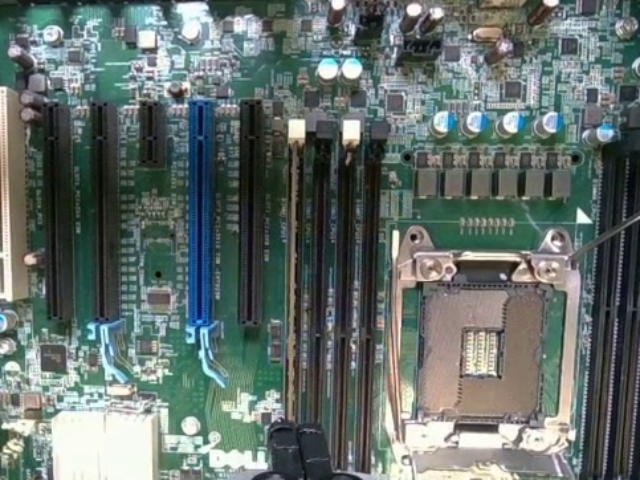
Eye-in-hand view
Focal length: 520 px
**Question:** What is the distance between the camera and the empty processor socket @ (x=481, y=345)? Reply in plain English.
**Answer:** From the lens, the empty processor socket @ (x=481, y=345) is about 21.4cm away.

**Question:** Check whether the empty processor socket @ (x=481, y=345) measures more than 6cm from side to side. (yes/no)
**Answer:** no

